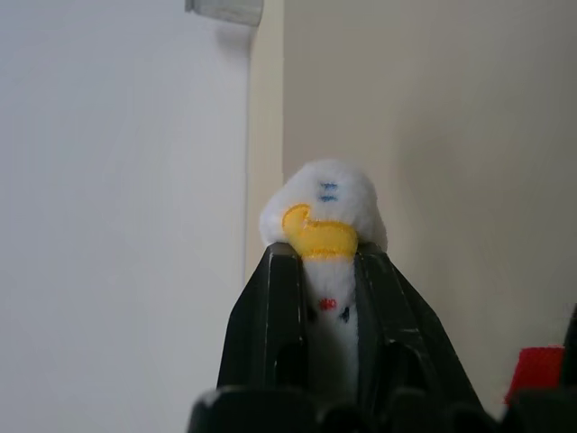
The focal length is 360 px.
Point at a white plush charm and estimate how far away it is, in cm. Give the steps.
Position in the image: (323, 212)
Edge pixels: (305, 164), (357, 368)
Span in pixels = sqrt((357 - 305)^2 + (368 - 164)^2) = 211 px
Physical span ≈ 5.1 cm
Distance from the camera = focal length * physical span / span in pixels = 360 * 5.1 / 211 = 8.7 cm
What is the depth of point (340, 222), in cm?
8.2
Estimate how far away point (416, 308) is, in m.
0.068
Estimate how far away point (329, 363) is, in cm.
7.1
